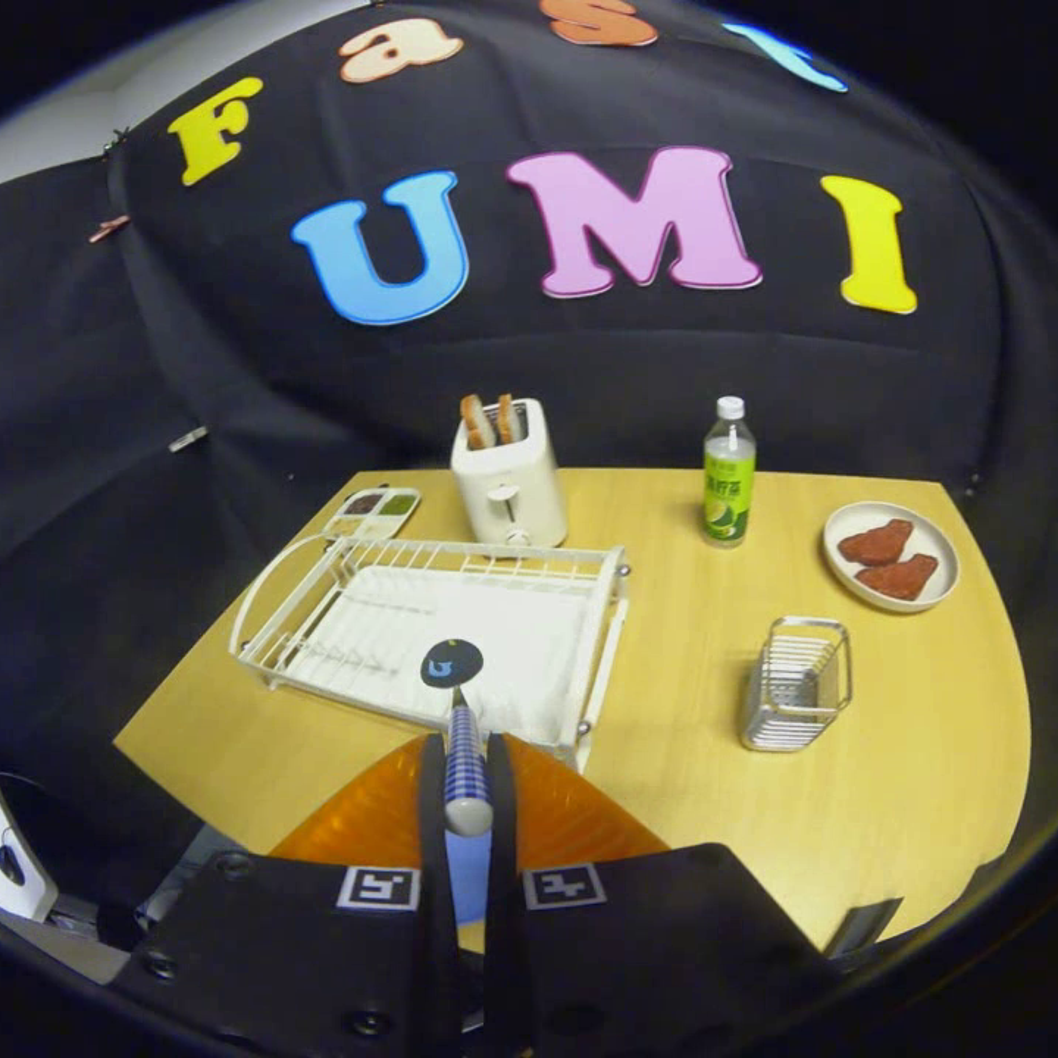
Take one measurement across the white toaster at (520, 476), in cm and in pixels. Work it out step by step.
Physical span ≈ 12.4 cm
Edges: (461, 493), (556, 467)
Span in the image = √((556 − 461)² + (493 − 467)²) = 98 px
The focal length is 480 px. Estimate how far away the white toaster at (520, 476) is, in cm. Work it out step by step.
Depth = focal length × physical span ÷ span in the image = 480 × 12.4 ÷ 98 = 60.7 cm
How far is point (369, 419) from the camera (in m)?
0.941
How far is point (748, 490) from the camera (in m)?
0.516
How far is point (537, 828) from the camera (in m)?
0.086
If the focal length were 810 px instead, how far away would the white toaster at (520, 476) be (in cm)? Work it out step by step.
Depth = focal length × physical span ÷ span in the image = 810 × 12.4 ÷ 98 = 102.5 cm
